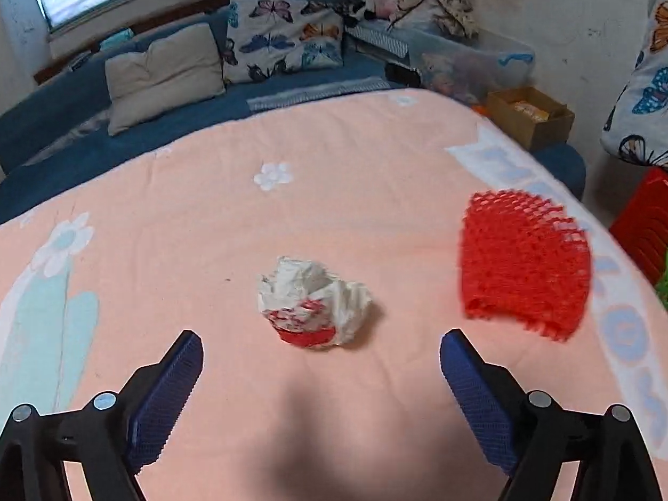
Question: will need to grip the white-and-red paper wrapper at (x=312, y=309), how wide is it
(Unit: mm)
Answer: 63

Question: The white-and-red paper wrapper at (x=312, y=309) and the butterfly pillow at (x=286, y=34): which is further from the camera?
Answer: butterfly pillow

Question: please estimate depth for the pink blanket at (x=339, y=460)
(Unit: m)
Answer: 0.149

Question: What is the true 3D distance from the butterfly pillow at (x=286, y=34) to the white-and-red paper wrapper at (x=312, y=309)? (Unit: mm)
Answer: 1576

